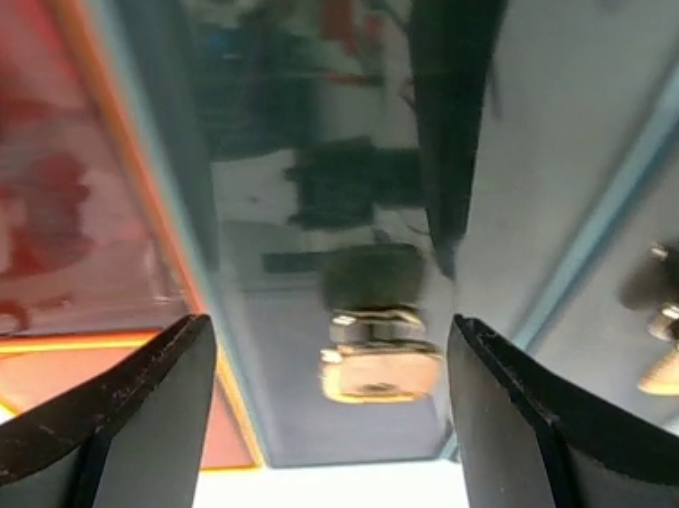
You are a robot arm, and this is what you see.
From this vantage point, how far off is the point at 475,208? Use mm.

About 122 millimeters.

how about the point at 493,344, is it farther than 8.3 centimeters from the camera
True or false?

True.

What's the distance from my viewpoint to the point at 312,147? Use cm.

About 10.7 centimeters.

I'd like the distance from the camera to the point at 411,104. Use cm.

About 9.9 centimeters.

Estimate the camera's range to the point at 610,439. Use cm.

About 8.0 centimeters.

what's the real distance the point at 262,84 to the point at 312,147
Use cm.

About 1.5 centimeters.

